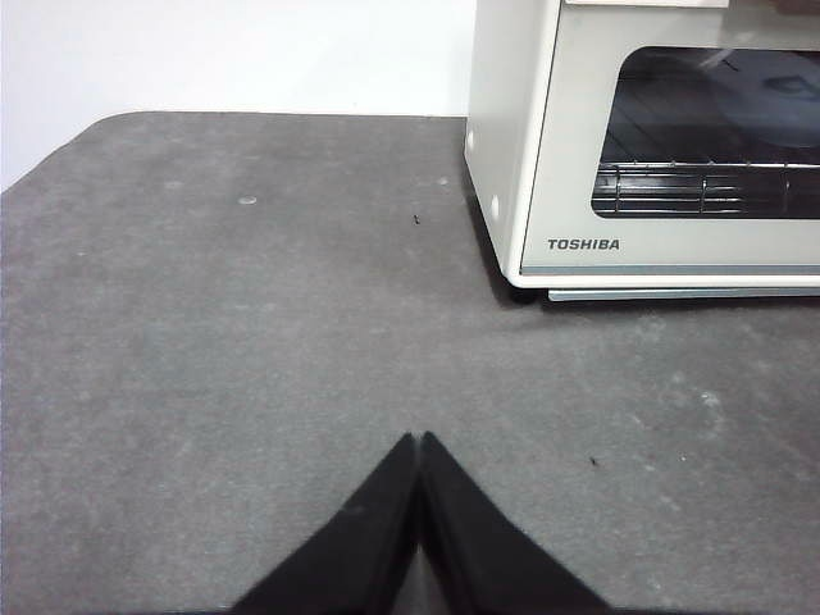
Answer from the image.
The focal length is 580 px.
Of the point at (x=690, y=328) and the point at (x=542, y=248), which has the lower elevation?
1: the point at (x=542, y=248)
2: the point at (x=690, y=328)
2: the point at (x=690, y=328)
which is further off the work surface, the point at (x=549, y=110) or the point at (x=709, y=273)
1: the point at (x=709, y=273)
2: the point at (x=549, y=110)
2: the point at (x=549, y=110)
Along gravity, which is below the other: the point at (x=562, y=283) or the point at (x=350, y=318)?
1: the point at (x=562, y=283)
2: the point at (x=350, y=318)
2: the point at (x=350, y=318)
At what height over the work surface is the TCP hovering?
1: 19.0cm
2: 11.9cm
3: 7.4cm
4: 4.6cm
2: 11.9cm
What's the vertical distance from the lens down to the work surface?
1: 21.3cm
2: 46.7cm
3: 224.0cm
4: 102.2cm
1: 21.3cm
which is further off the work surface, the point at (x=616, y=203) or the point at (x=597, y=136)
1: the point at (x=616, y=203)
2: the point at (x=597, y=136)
2: the point at (x=597, y=136)
